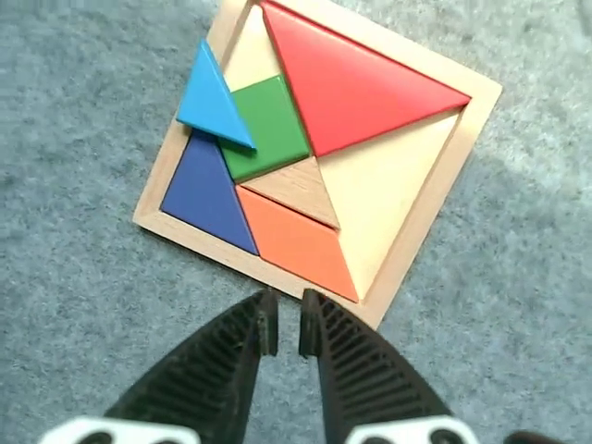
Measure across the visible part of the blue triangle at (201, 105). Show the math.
Physical size: about 2.3 cm
Endpoints: (177, 117), (229, 92)
Apparent size = sqrt((229 - 177)^2 + (117 - 92)^2) = 58 px
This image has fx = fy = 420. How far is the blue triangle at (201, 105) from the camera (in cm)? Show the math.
Depth = focal length * physical size / apparent size = 420 * 2.3 / 58 = 16.7 cm
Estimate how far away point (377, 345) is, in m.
0.100
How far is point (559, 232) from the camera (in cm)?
18.9
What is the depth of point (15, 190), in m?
0.194
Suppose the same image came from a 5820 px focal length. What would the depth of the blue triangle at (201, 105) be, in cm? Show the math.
Depth = focal length * physical size / apparent size = 5820 * 2.3 / 58 = 230.8 cm
